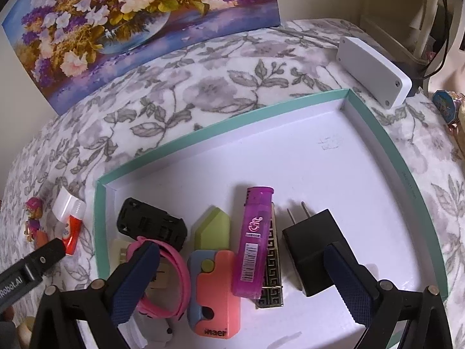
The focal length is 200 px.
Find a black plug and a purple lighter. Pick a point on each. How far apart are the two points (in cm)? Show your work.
Black plug: at (313, 250), depth ≈ 11.7 cm
Purple lighter: at (256, 241), depth ≈ 12.7 cm
Difference across the image ≈ 3.8 cm
Depth difference = 12.7 - 11.7 = 1.0 cm
Distance = √(difference across the image² + depth difference²) = √(3.8² + 1.0²) = 3.9 cm
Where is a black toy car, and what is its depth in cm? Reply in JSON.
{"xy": [151, 226], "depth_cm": 14.7}
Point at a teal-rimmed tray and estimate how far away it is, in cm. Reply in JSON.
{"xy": [394, 164], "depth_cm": 13.8}
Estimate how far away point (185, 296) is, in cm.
11.9
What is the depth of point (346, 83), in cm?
20.6
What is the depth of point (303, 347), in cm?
11.2
